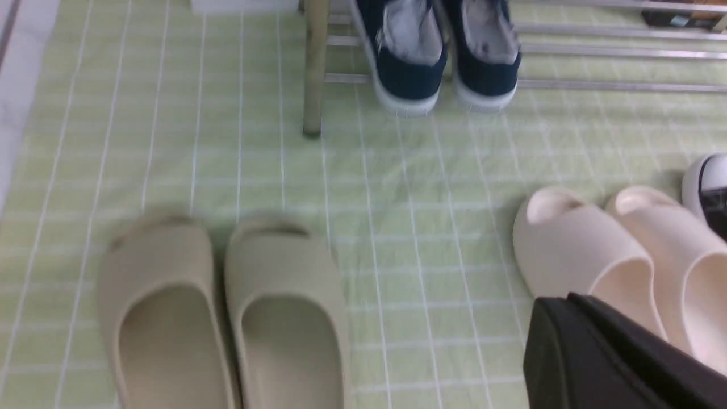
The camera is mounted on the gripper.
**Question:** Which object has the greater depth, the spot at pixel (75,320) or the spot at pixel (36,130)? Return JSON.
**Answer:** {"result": "spot at pixel (36,130)"}

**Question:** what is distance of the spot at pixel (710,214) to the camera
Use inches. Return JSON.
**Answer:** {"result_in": 23.1}

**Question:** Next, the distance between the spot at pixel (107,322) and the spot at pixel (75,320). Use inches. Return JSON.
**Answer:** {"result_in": 2.8}

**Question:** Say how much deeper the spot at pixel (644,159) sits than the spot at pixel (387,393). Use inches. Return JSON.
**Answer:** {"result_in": 7.3}

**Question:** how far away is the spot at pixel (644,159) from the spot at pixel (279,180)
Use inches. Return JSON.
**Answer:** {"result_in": 18.3}

